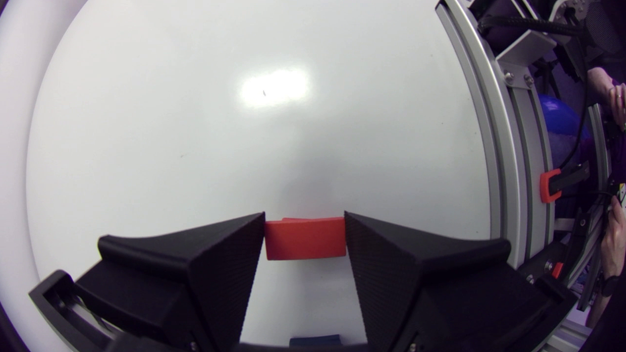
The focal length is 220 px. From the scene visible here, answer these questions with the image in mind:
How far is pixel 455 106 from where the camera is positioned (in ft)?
0.538

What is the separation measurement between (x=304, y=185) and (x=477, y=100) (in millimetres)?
175

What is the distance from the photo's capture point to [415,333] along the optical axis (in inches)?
2.06

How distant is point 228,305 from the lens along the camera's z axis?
7.5 centimetres

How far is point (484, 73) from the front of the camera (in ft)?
0.446

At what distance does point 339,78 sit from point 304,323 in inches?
7.95

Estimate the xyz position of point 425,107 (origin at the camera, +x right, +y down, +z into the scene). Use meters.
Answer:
(0.095, -0.055, 0.164)

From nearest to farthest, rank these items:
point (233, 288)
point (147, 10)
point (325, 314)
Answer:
point (233, 288)
point (325, 314)
point (147, 10)

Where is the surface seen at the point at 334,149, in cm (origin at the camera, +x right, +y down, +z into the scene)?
(1.6, -1.9, 16.3)

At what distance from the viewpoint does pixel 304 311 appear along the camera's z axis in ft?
0.512

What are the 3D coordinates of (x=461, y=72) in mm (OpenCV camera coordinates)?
(148, -98, 166)

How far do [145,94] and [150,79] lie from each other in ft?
0.054

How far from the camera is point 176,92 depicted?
0.169 meters

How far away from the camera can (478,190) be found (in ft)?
0.523

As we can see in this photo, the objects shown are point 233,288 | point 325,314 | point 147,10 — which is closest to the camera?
point 233,288

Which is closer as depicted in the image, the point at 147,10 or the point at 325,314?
the point at 325,314

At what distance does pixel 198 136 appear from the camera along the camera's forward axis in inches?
6.53

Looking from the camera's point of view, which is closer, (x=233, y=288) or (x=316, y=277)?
(x=233, y=288)

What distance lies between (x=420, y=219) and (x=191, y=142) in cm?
19.6

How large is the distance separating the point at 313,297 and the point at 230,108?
0.165 metres

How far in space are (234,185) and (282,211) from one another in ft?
0.137

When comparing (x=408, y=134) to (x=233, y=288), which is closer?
(x=233, y=288)

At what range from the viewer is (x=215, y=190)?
16.3 cm
